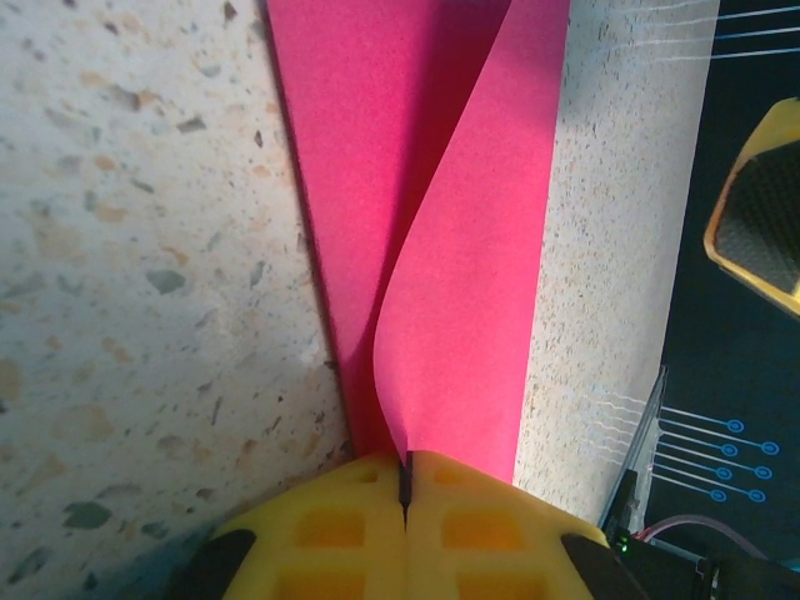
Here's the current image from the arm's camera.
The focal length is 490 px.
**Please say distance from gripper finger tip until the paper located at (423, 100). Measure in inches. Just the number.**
2.7

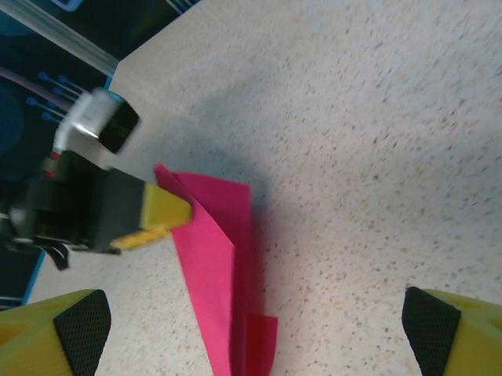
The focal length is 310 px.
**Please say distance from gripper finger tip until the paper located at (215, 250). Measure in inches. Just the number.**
5.5

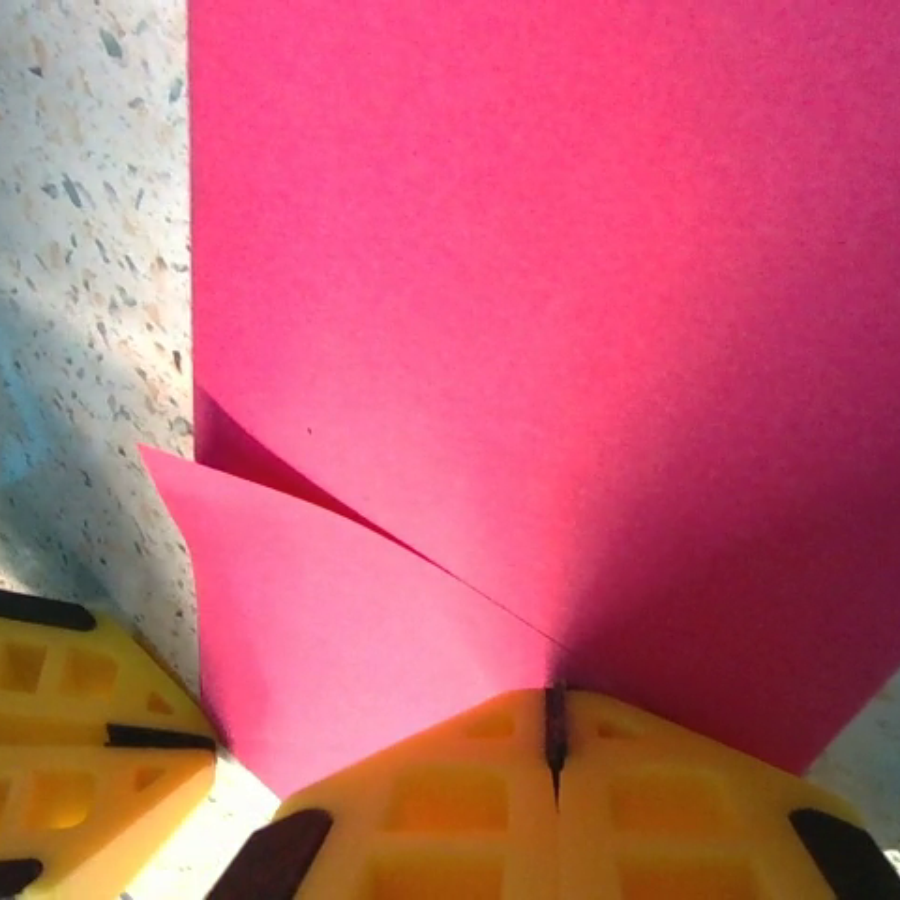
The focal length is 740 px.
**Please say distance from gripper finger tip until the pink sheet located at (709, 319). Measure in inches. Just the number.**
2.2

